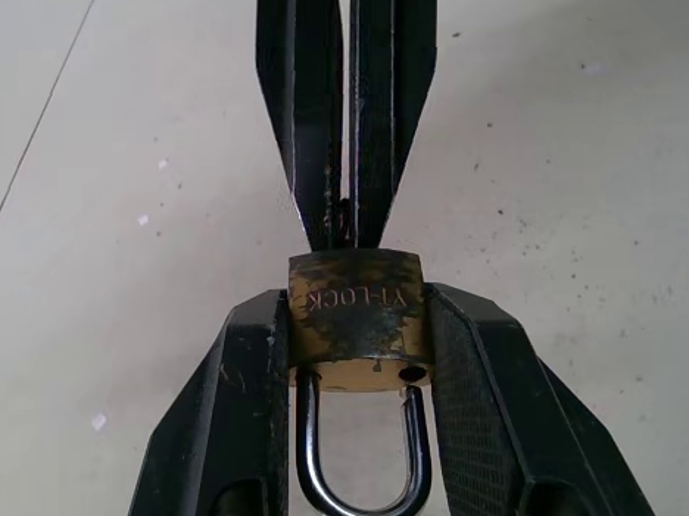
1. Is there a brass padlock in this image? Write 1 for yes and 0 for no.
1
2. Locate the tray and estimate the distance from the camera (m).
No tray in view, so I can't say.
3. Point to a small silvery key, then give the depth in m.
I'd need a view that shows the small silvery key, and this one doesn't.
